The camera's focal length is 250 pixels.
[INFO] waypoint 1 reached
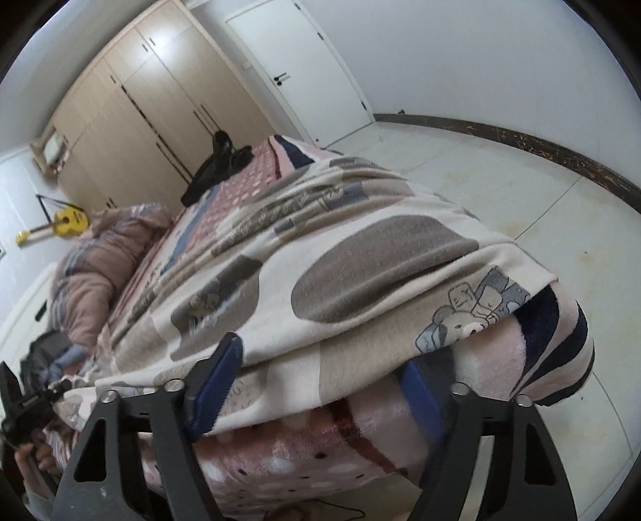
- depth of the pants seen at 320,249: 15 cm.
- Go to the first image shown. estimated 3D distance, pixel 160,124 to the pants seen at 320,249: 231 cm.
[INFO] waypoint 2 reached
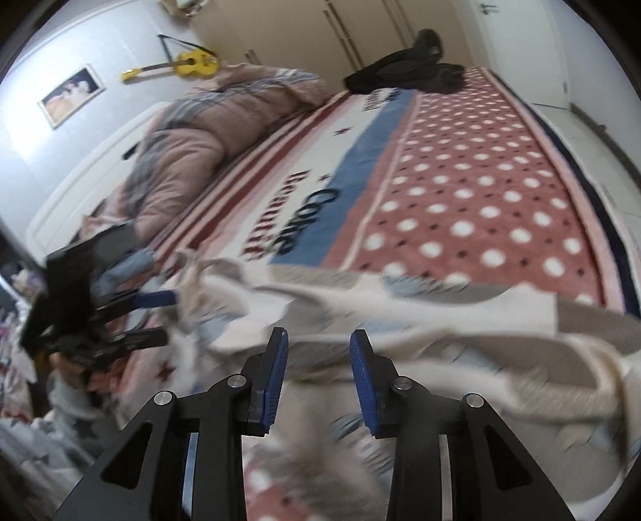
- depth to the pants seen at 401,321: 16 cm.
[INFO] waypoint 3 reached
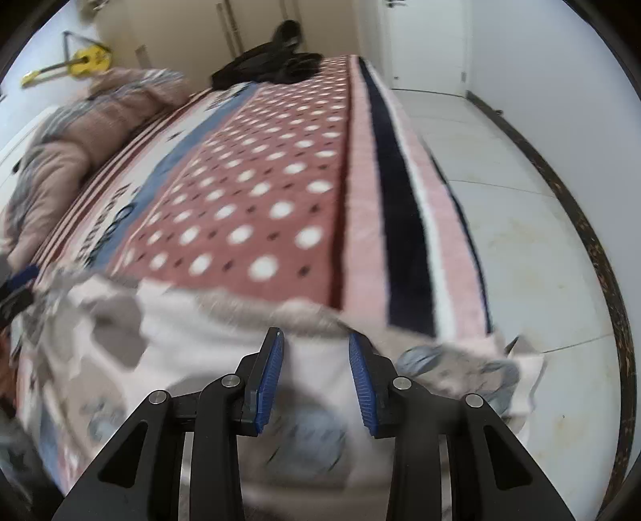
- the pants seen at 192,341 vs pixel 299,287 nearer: The pants seen at 192,341.
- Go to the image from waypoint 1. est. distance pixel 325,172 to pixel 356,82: 275 cm.
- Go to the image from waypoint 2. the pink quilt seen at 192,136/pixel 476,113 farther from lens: The pink quilt seen at 192,136.
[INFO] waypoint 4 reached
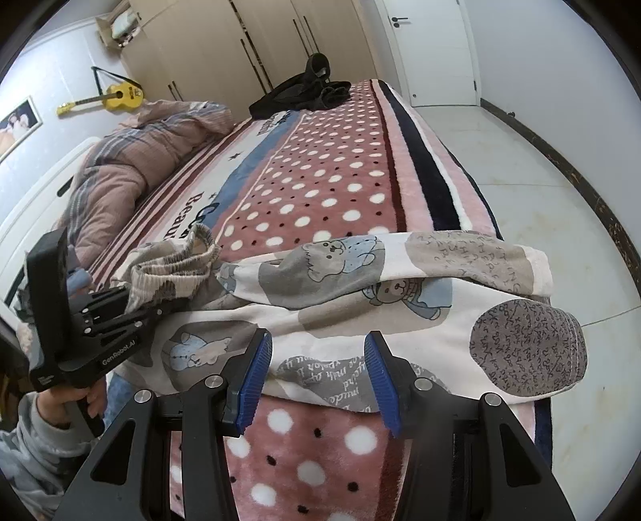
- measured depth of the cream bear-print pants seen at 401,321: 15 cm.
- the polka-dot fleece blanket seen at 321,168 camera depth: 37 cm.
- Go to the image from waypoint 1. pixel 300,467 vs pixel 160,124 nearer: Pixel 300,467.
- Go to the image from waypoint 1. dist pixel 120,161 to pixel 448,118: 276 cm.
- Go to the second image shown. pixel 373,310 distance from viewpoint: 18 cm.
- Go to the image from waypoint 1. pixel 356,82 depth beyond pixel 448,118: 80 cm.
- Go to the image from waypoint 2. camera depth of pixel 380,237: 24 cm.
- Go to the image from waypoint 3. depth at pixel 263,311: 13 cm.
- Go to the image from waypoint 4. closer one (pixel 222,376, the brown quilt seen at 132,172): Pixel 222,376.
